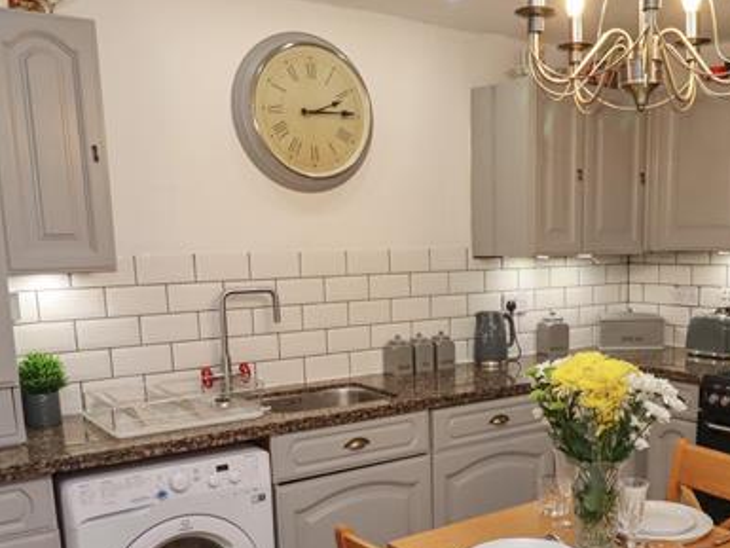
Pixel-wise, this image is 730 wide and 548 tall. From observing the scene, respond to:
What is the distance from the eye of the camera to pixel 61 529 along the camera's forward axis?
7.73ft

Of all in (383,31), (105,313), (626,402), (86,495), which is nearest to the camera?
(626,402)

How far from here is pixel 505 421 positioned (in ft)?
10.3

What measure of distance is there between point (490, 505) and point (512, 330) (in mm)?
903

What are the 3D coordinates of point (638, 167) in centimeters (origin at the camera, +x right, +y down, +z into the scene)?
(133, -52, 378)

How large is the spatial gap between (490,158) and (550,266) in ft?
2.25

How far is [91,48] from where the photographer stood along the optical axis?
2.62 metres

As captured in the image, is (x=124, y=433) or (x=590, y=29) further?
(x=590, y=29)

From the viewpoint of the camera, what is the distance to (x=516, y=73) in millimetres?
3621

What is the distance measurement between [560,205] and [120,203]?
5.96ft

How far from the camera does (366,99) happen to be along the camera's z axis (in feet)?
11.2

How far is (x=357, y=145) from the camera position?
3.39 metres

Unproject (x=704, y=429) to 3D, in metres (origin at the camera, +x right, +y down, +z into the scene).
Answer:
(1.40, 0.64, 3.09)

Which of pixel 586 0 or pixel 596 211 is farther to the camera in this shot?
pixel 596 211

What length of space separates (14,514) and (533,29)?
1.85 metres

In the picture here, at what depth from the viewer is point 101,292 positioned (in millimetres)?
2941

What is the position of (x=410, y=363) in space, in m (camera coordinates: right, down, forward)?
(0.21, 0.39, 3.46)

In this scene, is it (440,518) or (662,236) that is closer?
(440,518)

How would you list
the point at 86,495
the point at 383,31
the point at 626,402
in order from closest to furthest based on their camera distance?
the point at 626,402 < the point at 86,495 < the point at 383,31

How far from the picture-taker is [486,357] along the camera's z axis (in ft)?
11.7

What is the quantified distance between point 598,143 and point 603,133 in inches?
2.2

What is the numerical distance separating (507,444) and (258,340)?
1075mm

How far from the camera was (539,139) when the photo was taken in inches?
137
